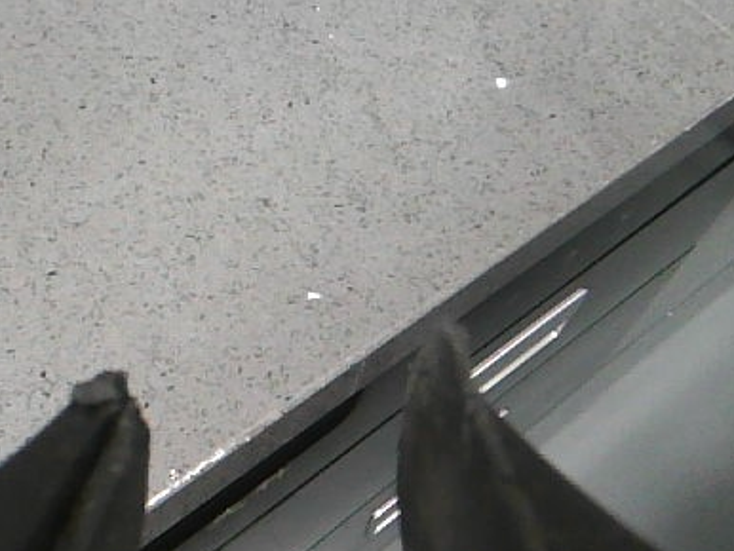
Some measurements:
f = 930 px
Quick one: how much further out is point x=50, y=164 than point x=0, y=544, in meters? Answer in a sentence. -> Point x=50, y=164 sits 0.304 meters further back.
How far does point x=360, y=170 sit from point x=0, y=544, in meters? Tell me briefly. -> ~0.324 meters
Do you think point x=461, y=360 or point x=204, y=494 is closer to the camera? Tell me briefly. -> Point x=461, y=360, it seems.
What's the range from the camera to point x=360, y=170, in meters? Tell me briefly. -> Estimated at 0.392 meters.
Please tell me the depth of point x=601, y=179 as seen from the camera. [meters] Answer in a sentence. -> It's about 0.401 meters away.
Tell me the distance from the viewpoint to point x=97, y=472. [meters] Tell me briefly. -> Roughly 0.097 meters.
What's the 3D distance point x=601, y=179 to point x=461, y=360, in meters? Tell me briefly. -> Somewhere around 0.299 meters.
